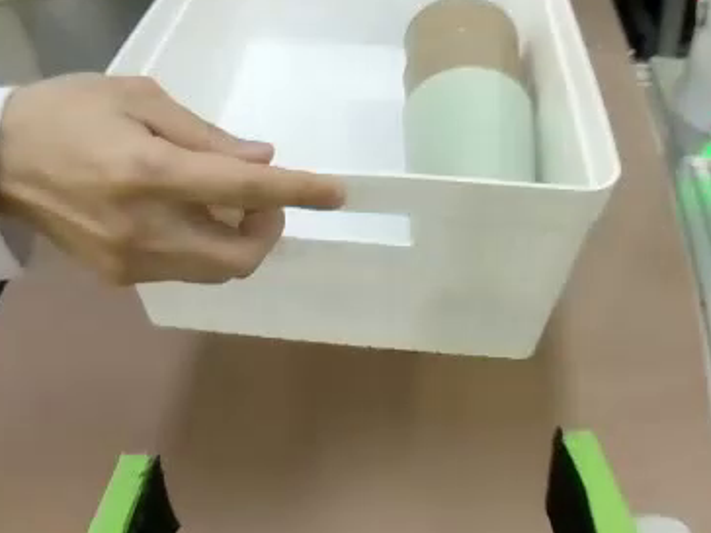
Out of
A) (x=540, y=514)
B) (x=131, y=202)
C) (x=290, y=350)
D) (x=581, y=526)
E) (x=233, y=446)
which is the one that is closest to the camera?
(x=581, y=526)

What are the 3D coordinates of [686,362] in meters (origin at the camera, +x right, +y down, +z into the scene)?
(0.257, 0.074, 0.506)

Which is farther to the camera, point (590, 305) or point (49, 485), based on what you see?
point (590, 305)

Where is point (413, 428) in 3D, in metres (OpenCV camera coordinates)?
(0.041, 0.113, 0.486)

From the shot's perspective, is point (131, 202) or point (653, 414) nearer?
point (131, 202)

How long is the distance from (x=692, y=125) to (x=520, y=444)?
0.65 meters

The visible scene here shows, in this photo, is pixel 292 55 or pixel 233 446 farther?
pixel 292 55

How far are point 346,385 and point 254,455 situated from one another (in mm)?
85

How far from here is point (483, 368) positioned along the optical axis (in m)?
0.52

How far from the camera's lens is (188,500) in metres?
0.46

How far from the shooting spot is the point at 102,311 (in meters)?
0.57

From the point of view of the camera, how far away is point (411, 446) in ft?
1.57

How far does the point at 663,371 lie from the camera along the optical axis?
0.50m

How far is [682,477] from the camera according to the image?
17.45 inches

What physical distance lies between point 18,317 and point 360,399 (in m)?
0.31

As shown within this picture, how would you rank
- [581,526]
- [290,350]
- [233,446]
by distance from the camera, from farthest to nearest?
1. [290,350]
2. [233,446]
3. [581,526]

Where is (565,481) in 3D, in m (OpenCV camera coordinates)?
(0.040, 0.040, 0.127)

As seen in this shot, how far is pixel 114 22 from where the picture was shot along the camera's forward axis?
2.31 metres

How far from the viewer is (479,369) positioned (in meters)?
0.52

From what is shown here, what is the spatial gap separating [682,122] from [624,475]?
0.64 metres

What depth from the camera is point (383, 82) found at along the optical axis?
564 millimetres

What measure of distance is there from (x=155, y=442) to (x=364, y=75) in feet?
1.10

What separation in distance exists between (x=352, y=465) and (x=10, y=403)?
0.28 metres
